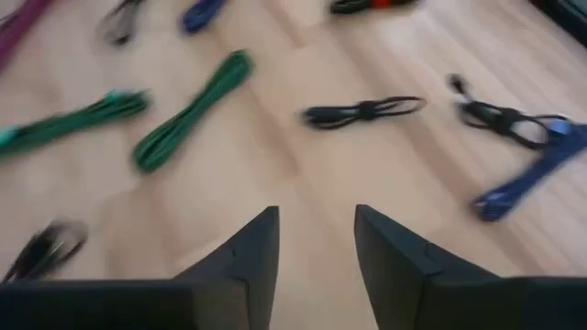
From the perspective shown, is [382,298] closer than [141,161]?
Yes

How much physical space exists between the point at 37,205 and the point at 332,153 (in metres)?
0.274

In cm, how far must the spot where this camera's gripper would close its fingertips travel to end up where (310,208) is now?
16.3

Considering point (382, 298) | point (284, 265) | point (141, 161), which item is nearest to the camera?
point (382, 298)

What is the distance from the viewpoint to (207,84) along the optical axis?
310 mm

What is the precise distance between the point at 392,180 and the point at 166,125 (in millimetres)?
224

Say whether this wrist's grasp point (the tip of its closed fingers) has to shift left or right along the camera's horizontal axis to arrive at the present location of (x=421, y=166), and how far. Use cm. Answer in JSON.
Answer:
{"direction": "right", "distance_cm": 11.7}

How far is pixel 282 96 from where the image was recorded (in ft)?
1.048

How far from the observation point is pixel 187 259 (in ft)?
0.820

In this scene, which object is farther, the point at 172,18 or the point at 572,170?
the point at 172,18

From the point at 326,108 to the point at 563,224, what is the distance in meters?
0.244

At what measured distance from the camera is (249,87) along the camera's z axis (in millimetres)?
323

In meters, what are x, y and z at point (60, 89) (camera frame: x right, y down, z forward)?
(-0.246, -0.084, 0.315)

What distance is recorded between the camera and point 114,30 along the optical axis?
351 mm

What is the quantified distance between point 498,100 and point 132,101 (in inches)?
15.35

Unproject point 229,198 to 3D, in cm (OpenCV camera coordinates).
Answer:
(-5.6, 2.8, 27.2)

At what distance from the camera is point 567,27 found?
37.1 centimetres

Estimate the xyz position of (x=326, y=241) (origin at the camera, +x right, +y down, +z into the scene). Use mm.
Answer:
(30, 64, 260)

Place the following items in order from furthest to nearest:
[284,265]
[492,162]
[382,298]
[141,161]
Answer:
[492,162] > [141,161] > [284,265] > [382,298]

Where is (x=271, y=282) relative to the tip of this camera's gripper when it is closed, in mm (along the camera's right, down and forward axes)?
(-16, 14, -25)

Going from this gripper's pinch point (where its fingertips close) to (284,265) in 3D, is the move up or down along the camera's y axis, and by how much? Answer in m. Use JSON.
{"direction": "down", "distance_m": 0.064}

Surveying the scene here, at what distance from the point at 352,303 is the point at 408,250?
19.2cm

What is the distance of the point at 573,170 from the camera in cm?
29.4

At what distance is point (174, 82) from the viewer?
1.059ft

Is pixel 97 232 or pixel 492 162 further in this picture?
pixel 492 162

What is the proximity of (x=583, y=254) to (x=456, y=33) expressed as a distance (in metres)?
0.270

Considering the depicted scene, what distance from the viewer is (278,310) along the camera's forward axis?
0.776ft
